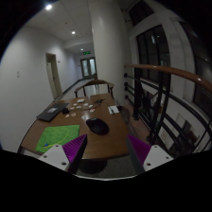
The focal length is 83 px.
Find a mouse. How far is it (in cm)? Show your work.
Location: (98, 125)
Endpoints: (88, 126), (108, 126)
Apparent span = 108 - 88 = 20 px
Physical span ≈ 9.6 cm
Depth = focal length × physical span / apparent span = 83 × 9.6 / 20 = 39.8 cm
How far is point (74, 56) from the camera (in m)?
5.50
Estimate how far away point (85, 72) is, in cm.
648.6
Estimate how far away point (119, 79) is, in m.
1.60
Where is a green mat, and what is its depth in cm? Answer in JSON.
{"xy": [57, 138], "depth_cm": 35.2}
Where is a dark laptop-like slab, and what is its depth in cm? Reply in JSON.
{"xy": [47, 113], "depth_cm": 58.0}
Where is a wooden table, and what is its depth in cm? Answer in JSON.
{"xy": [106, 142], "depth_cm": 33.2}
